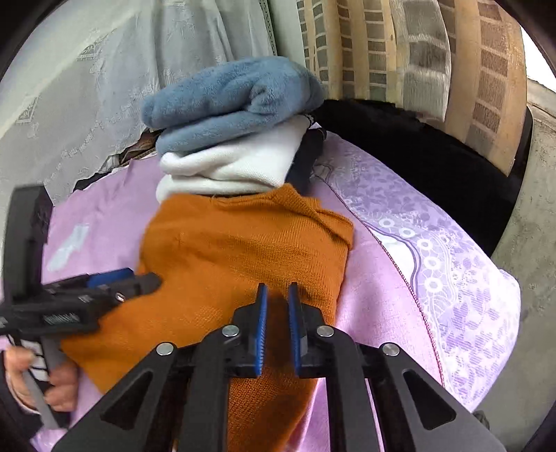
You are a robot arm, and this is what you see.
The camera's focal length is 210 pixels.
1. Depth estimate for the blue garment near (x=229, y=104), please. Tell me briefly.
Depth: 16.7 centimeters.
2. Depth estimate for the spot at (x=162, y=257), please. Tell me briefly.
Depth: 15.0 centimeters.
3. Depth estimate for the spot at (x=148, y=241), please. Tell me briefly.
Depth: 15.4 centimeters.
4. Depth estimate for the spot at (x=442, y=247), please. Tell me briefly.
Depth: 14.3 centimeters.
